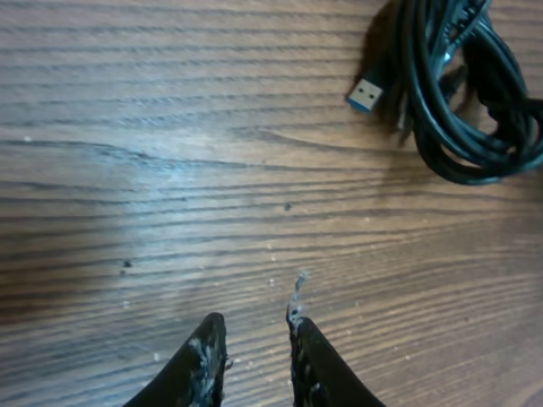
point x=27, y=284 depth from viewpoint	11.6 cm
range offset point x=346, y=191 behind point x=186, y=263	3.7 cm
distance from camera to point x=365, y=294	18.0 cm
measured depth of point x=404, y=227	19.3 cm
dist point x=186, y=263 to point x=404, y=227	11.6 cm
depth at point x=514, y=180	24.1 cm
point x=27, y=284 to point x=346, y=191 straight line	13.4 cm
